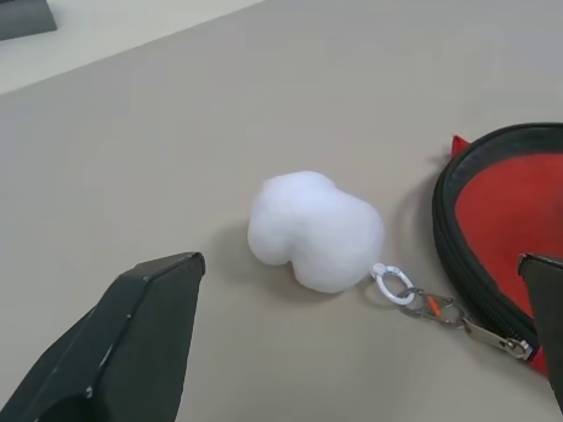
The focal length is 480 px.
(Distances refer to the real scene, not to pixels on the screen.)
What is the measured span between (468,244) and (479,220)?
0.019m

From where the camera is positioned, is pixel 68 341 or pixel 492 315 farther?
pixel 492 315

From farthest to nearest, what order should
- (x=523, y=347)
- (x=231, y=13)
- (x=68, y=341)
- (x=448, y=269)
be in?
1. (x=231, y=13)
2. (x=448, y=269)
3. (x=523, y=347)
4. (x=68, y=341)

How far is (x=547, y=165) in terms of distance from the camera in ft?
0.889

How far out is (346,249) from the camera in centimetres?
21.3

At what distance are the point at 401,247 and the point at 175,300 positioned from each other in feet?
0.576

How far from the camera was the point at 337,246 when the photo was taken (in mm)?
211

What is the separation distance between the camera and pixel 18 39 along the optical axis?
0.491m

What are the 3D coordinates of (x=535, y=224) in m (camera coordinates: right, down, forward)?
(0.132, 0.007, 0.237)

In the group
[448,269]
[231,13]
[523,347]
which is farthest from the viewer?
[231,13]

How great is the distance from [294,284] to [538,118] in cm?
22.1

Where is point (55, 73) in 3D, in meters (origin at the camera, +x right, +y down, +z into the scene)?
(-0.190, -0.116, 0.423)

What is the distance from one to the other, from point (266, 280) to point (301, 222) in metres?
0.040

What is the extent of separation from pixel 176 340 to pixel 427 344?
0.477ft

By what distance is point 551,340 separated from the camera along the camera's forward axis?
8.5cm

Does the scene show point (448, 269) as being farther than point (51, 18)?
No

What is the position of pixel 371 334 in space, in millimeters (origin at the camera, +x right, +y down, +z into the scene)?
(40, 55, 207)

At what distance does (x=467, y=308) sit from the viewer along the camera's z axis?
0.209m

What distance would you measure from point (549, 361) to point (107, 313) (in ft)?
0.258

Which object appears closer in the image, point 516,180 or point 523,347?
point 523,347

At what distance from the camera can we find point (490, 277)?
0.680ft

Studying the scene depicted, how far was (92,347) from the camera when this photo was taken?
6.5cm

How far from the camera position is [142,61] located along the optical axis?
42.2 cm
